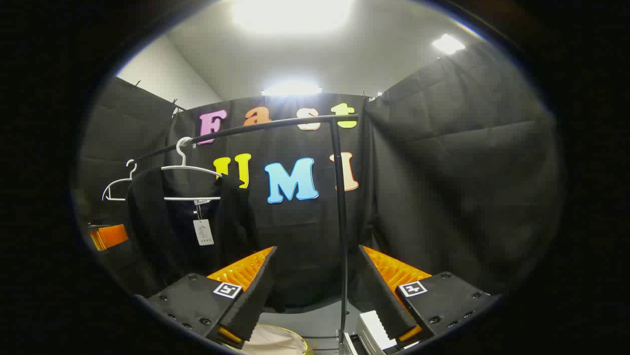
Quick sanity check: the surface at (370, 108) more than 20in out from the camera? Yes
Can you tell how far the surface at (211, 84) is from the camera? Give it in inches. 87.3in
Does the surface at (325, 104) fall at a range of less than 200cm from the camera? Yes
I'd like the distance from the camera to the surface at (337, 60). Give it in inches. 77.0in
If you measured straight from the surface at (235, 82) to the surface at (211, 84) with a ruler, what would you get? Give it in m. 0.560m
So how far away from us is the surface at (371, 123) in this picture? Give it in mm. 1115mm
